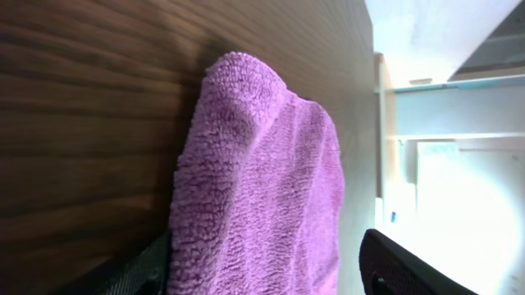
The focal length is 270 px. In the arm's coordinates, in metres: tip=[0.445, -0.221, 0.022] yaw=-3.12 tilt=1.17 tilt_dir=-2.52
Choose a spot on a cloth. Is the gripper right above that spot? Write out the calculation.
Cloth: at (259, 181)
Spot straight below the gripper: (225, 236)
Error right in the picture ~ 0.052 m
Error up in the picture ~ 0.020 m
Picture right, in the arm's axes = (cos(yaw), sin(yaw)) = (cos(-3.12), sin(-3.12)) = (-1.000, -0.022)
Picture up, in the arm's axes = (-sin(yaw), cos(yaw)) = (0.022, -1.000)
Move = error right * picture right + error up * picture up = 0.052 * (-1.000, -0.022) + 0.020 * (0.022, -1.000) = (-0.052, -0.021) m
New position = tip + move = (0.445, -0.221) + (-0.052, -0.021) = (0.393, -0.242) m
Length of the move = sqrt((-0.052)**2 + (-0.021)**2) = 0.056 m
Lined up (within 0.02 m)? 0.056 >= 0.02, so no
